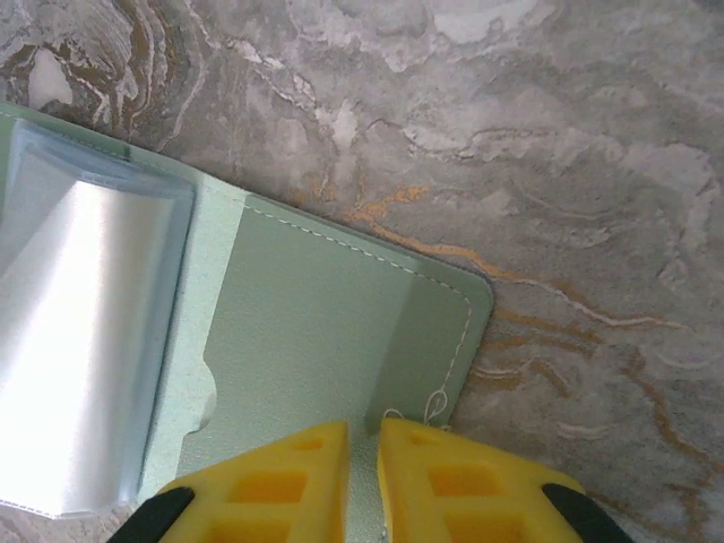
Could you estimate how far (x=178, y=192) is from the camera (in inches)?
4.17

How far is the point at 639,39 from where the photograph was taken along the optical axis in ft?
0.234

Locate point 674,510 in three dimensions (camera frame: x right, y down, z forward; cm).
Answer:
(5.4, 4.2, 7.6)

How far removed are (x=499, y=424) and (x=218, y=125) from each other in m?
0.094

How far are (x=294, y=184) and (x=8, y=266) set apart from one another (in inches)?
2.75

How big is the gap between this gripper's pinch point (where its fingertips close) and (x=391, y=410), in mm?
8

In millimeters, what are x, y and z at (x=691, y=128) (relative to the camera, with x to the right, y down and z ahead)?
(52, -23, 70)

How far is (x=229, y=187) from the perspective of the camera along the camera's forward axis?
0.107m

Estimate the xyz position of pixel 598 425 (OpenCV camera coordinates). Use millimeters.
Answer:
(43, 28, 80)

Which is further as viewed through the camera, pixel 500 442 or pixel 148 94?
pixel 148 94

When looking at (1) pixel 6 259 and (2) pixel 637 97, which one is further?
(1) pixel 6 259

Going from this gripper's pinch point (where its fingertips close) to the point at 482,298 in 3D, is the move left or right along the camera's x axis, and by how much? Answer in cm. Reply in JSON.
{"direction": "right", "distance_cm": 2.2}

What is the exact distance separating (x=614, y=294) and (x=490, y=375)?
27mm

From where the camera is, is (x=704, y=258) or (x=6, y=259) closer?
(x=704, y=258)

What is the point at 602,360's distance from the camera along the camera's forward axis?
0.078 meters

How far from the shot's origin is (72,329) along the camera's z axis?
103 millimetres

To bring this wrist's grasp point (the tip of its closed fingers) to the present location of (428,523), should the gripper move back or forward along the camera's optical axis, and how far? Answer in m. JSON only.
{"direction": "back", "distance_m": 0.038}

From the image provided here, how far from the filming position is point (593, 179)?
0.076m

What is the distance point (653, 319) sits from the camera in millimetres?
74

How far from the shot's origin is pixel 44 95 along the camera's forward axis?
136mm

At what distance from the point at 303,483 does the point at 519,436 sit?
0.144ft

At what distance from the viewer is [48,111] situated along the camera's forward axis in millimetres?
136

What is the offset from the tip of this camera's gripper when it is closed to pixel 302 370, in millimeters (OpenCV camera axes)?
(-15, -13, 8)

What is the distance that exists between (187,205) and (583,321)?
9.1 centimetres

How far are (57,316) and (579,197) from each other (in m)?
0.115
